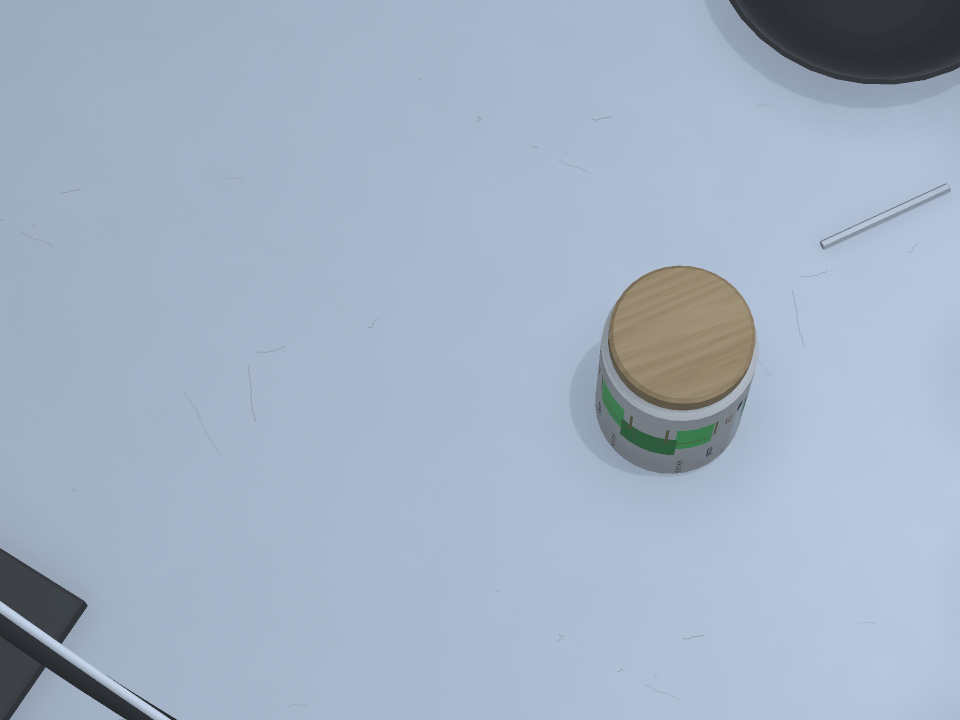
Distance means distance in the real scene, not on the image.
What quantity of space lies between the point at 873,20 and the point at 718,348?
11.18 inches

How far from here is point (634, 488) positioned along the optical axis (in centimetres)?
129.9

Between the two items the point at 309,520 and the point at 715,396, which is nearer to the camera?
the point at 715,396

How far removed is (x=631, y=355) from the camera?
1198mm

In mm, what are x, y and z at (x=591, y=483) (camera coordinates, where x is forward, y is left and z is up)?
(1300, -60, -66)

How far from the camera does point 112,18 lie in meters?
1.394

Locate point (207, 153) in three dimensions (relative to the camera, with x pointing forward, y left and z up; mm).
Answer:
(1366, 153, 116)

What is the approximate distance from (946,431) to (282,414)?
0.358m

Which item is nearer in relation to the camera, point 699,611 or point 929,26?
point 699,611

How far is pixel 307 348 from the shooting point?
1327mm

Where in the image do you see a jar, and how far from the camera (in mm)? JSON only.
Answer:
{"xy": [675, 369], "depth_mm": 1196}

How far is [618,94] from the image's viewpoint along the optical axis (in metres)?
1.375

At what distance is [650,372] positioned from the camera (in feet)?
3.921

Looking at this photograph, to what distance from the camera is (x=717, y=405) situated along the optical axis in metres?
1.207

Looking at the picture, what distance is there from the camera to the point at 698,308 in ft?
3.956

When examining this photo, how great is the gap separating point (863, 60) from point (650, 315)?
0.255m

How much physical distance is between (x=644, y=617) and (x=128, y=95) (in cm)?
41.6

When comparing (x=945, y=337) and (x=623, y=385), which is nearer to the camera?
(x=623, y=385)
